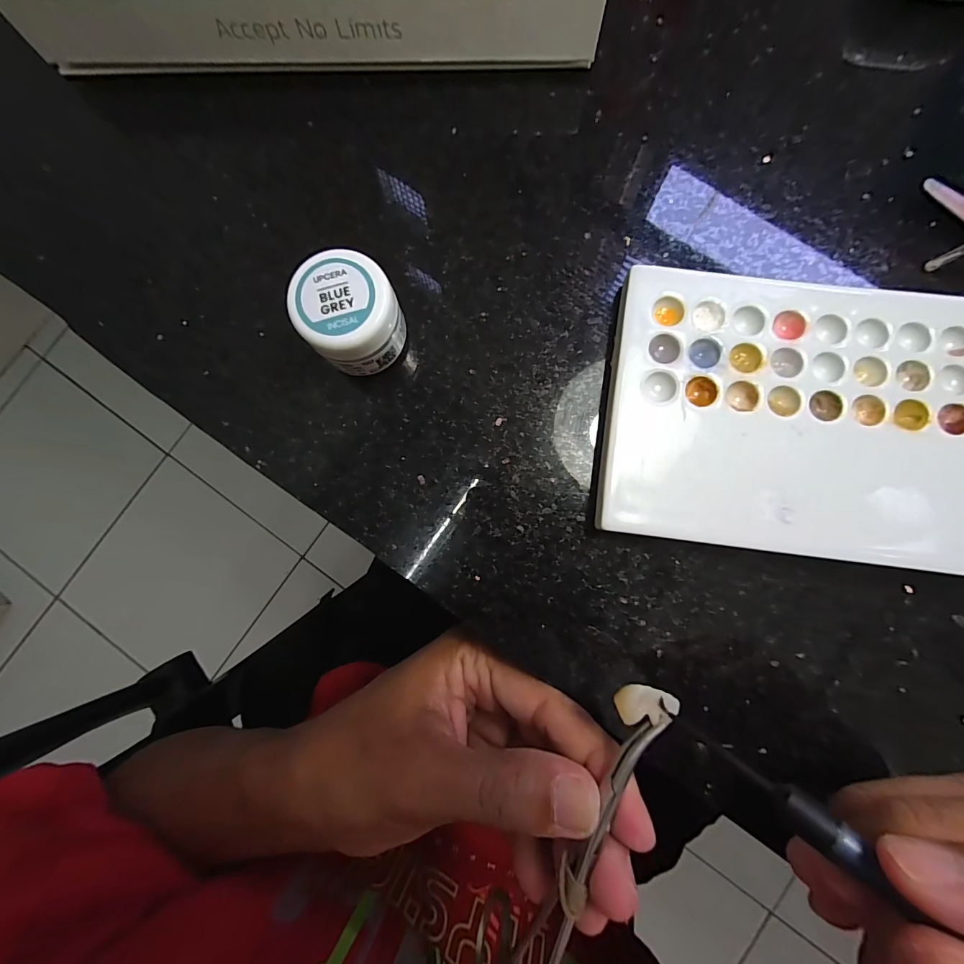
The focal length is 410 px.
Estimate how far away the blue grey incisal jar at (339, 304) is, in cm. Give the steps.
Opposite edges: (349, 249), (349, 375)
Physical size ≈ 4.3 cm
Apparent size = 375 - 249 = 126 px
Distance from the camera = focal length * physical size / apparent size = 410 * 4.3 / 126 = 14.0 cm
